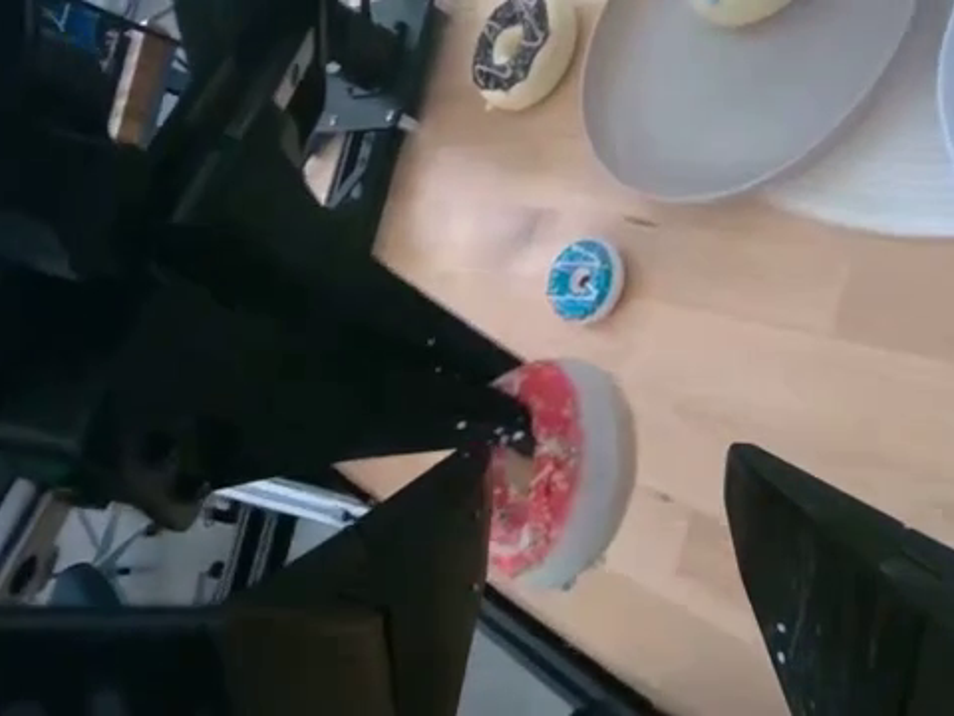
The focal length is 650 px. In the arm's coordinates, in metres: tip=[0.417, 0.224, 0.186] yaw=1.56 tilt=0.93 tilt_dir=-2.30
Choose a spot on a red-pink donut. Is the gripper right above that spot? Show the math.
Red-pink donut: pixel (563, 496)
Spot straight below the gripper: (947, 476)
Offset right in the image ≈ -0.011 m
Offset up in the image ≈ -0.005 m
Image right, in the arm's axes = (cos(yaw), sin(yaw)) = (cos(1.56), sin(1.56)) = (0.011, 1.000)
Image up, in the arm's axes = (-sin(yaw), cos(yaw)) = (-1.000, 0.011)
Move = offset right × image right + offset up × image up = -0.011 × (0.011, 1.000) + (-0.005) × (-1.000, 0.011) = (0.005, -0.011) m
Goal = tip + move = (0.417, 0.224) + (0.005, -0.011) = (0.422, 0.213) m
Distance to move = √(0.005² + (-0.011)²) = 0.012 m
Lined up (within 0.02 m)? 0.012 < 0.02, so yes
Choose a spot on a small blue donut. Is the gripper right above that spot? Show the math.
Small blue donut: pixel (585, 277)
Spot straight below the gripper: (947, 476)
Offset right in the image ≈ -0.168 m
Offset up in the image ≈ 0.113 m
Image right, in the arm's axes = (cos(yaw), sin(yaw)) = (cos(1.56), sin(1.56)) = (0.011, 1.000)
Image up, in the arm's axes = (-sin(yaw), cos(yaw)) = (-1.000, 0.011)
Move = offset right × image right + offset up × image up = -0.168 × (0.011, 1.000) + 0.113 × (-1.000, 0.011) = (-0.115, -0.167) m
Goal = tip + move = (0.417, 0.224) + (-0.115, -0.167) = (0.302, 0.057) m
Distance to move = √((-0.115)² + (-0.167)²) = 0.203 m
Lined up (within 0.02 m)? 0.203 ≥ 0.02, so no
